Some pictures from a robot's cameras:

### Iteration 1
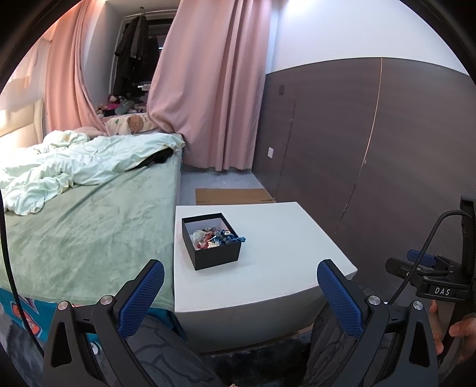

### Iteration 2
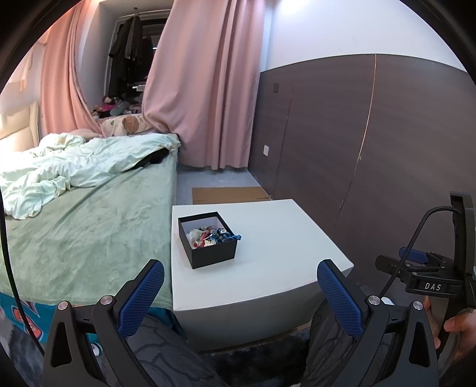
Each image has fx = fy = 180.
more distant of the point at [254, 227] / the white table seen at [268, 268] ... the point at [254, 227]
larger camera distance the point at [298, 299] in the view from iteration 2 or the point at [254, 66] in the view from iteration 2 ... the point at [254, 66] in the view from iteration 2
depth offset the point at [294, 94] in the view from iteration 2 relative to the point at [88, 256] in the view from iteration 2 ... 803 millimetres
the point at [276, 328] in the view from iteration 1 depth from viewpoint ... 433 millimetres
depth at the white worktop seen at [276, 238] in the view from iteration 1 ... 490 millimetres
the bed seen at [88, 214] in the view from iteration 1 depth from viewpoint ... 445 millimetres
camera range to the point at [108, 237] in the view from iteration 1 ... 391 millimetres
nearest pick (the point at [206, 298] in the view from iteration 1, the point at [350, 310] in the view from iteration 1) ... the point at [350, 310] in the view from iteration 1
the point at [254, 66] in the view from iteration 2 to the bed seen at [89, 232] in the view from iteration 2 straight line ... 1934 millimetres
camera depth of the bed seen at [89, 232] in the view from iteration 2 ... 388 millimetres
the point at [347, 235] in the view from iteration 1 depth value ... 812 millimetres
